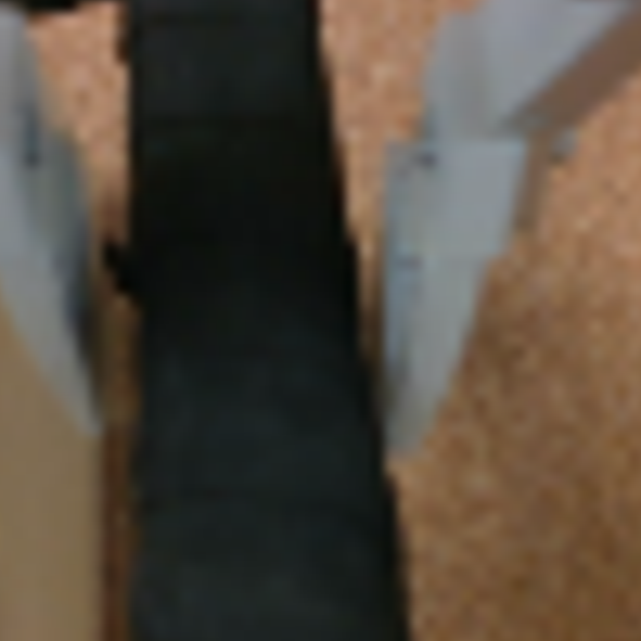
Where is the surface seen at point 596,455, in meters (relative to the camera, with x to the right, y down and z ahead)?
(0.066, 0.032, 0.324)

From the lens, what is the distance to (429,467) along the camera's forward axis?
1.085 ft

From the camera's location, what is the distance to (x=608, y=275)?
35.1cm

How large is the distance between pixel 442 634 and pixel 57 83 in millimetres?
206

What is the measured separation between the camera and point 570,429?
32.9 cm

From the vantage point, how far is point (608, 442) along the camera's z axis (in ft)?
1.07

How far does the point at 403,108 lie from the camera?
385 millimetres

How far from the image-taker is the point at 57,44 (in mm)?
415

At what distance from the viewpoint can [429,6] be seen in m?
0.40

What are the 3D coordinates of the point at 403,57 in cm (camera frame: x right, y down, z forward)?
(2.4, -7.6, 39.5)

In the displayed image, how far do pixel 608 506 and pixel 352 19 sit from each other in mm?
170

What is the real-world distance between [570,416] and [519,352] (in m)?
0.02

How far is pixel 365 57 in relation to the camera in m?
0.40

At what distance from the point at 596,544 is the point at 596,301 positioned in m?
0.07
